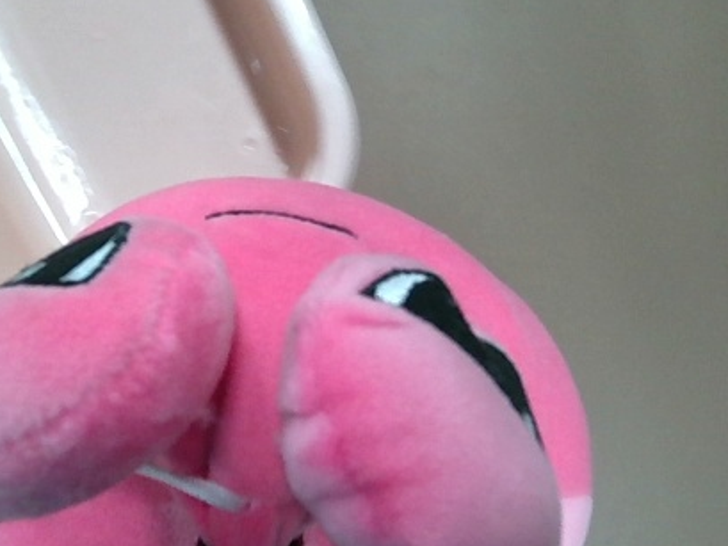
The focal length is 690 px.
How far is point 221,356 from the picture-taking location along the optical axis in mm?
112

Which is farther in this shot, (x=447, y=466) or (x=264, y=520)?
(x=264, y=520)

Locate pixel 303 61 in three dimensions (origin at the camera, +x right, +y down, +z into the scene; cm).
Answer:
(-2.6, -9.1, 29.9)

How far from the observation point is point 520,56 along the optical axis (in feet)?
1.448

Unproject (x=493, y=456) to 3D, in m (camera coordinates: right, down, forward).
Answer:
(0.018, 0.026, 0.097)

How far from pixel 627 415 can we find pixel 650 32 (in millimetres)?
248

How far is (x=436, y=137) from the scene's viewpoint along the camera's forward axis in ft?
1.460

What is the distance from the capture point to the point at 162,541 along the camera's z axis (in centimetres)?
13.4

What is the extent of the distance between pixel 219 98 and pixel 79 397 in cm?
36.2

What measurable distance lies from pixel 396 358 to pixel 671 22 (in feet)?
1.382

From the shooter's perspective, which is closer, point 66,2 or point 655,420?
point 66,2

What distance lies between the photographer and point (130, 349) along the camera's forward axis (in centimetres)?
9.7

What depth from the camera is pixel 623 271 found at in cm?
46.5

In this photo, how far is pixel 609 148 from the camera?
1.487 ft

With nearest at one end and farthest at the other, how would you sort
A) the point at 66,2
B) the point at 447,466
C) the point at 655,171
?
the point at 447,466 → the point at 66,2 → the point at 655,171

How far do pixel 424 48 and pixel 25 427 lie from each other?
0.394 metres

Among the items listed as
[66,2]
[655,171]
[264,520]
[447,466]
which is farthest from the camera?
[655,171]

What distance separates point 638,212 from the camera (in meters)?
0.460

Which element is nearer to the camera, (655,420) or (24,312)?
(24,312)

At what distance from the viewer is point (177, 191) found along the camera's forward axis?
15.7cm

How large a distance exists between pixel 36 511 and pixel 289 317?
0.050 meters

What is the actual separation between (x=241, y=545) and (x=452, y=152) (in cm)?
35.8

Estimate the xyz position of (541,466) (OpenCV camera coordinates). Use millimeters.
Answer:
(25, 28, 100)
